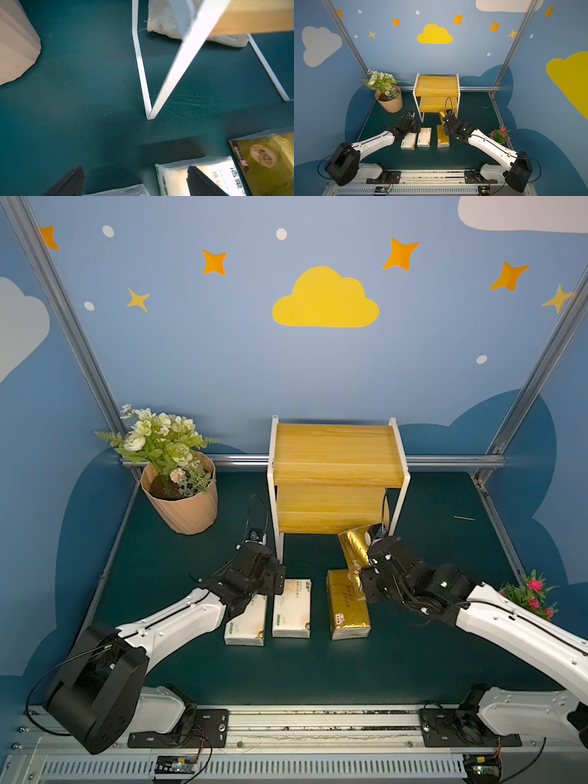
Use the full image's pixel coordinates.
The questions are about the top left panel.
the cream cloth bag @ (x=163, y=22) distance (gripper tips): 26.6 centimeters
